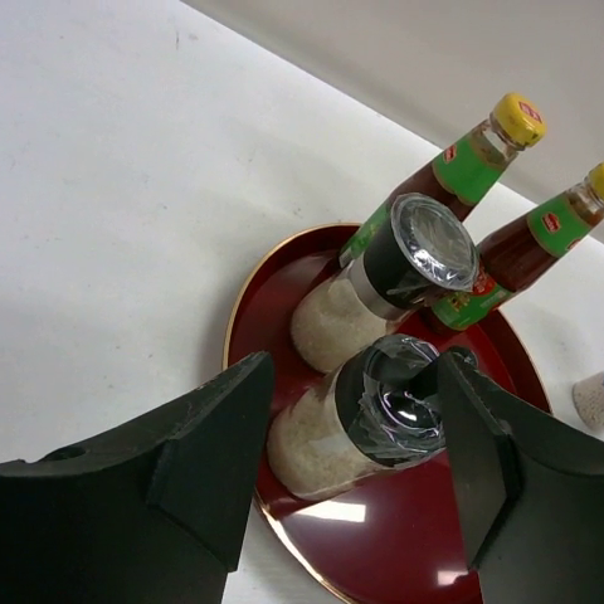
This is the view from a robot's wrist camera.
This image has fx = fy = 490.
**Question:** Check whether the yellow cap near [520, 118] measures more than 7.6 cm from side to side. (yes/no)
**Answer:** No.

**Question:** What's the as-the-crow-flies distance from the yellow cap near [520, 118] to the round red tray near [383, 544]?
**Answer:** 27.2 cm.

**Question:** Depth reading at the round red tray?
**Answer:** 31.2 cm.

